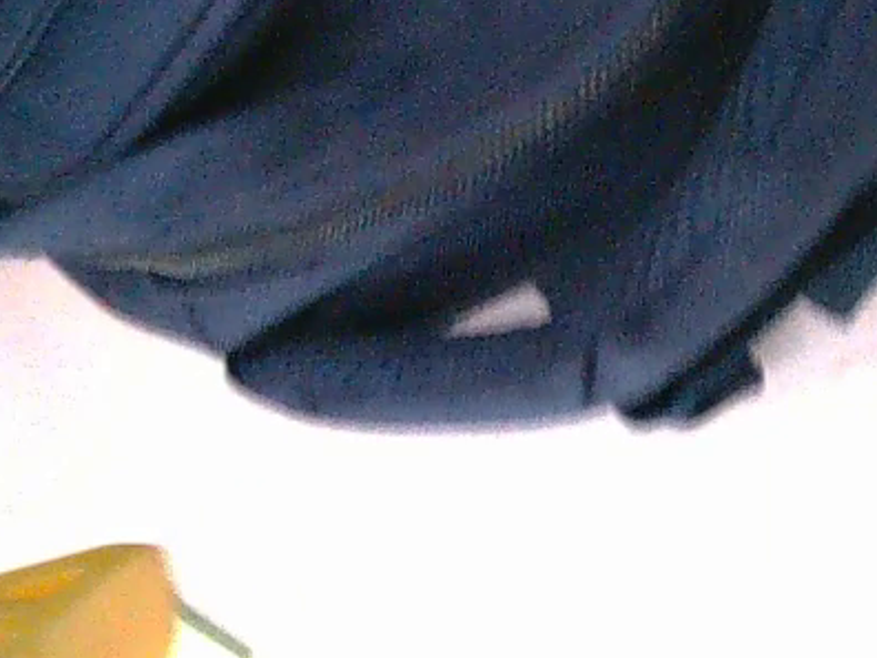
right shift needed to reach the zip at (419,196)?
Answer: nope
what's the forward distance to the zip at (419,196) from the fingertips along the gripper's axis
(Unit: centimetres) No need to be exact.
Answer: 4 cm
